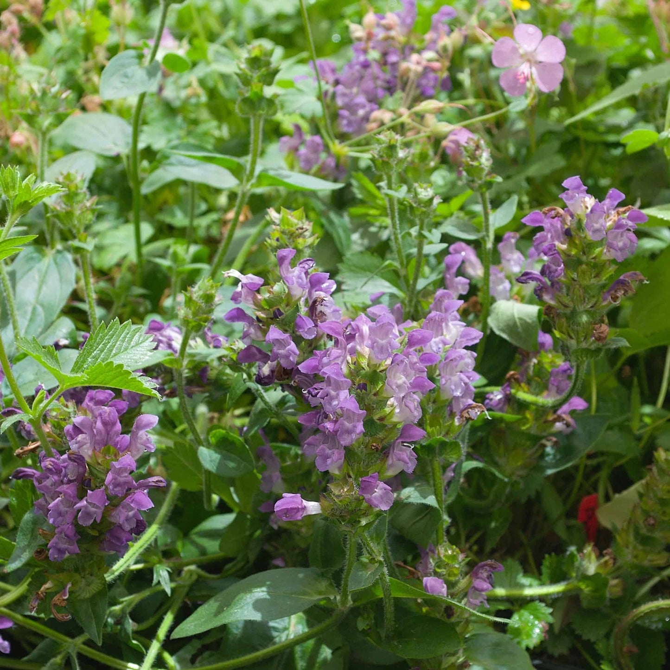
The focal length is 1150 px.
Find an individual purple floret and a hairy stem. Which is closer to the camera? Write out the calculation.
Individual purple floret: at (295, 507), depth ≈ 33.0 cm
Hairy stem: at (486, 270), depth ≈ 41.8 cm
Compare the depths: 33.0 < 41.8
Answer: individual purple floret
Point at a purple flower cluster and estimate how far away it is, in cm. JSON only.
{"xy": [88, 483], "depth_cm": 35.0}
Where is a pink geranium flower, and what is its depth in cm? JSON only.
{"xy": [529, 60], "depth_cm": 45.4}
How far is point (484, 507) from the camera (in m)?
0.43
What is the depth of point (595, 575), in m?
0.40
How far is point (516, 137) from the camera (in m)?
0.57
